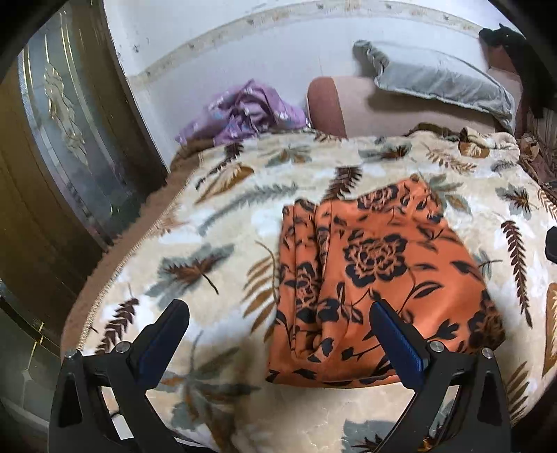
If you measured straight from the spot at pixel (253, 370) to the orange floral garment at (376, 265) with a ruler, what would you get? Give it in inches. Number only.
6.6
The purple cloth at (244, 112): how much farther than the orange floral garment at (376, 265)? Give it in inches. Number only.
14.3
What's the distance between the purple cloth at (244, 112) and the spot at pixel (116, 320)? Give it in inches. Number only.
25.0
